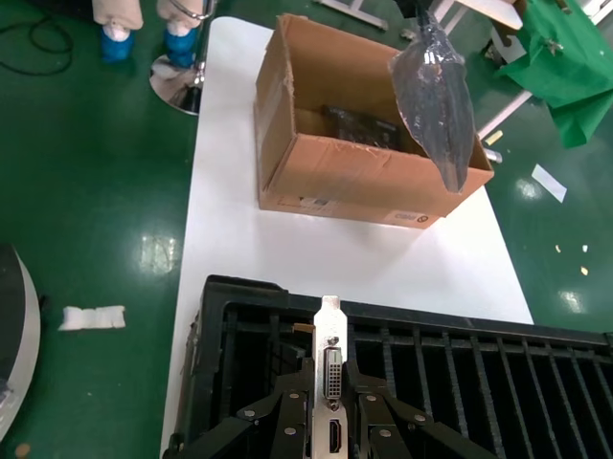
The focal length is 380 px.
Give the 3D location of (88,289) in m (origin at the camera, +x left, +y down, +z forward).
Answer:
(0.625, 0.163, 1.057)

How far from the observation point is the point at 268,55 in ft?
1.91

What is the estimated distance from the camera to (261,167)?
56.0 cm

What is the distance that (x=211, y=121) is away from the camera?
24.23 inches

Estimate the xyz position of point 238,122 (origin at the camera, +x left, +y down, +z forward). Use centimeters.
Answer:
(12.0, -18.5, 63.6)

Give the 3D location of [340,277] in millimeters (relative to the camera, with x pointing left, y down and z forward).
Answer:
(-47, 67, 553)

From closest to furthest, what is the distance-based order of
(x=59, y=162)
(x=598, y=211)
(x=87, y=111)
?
(x=59, y=162), (x=87, y=111), (x=598, y=211)

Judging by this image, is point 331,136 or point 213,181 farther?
point 331,136

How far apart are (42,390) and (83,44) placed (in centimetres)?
130.6

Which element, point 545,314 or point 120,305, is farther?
point 545,314

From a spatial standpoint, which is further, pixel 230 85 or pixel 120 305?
pixel 120 305

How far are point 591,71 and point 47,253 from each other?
213.9 cm

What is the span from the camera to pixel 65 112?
1308 millimetres

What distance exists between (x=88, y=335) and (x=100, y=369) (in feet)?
0.33

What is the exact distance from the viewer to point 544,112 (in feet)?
9.56

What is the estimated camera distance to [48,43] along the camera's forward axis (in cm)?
142.4

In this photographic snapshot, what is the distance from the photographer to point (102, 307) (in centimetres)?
104.8

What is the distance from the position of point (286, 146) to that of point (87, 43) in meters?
1.50

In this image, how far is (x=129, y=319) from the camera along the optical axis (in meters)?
1.06

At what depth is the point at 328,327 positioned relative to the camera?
0.493ft

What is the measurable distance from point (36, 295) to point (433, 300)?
101.3 centimetres

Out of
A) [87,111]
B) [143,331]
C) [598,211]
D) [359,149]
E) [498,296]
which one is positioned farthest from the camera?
[598,211]

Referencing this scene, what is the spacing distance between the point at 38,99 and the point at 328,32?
1216 mm
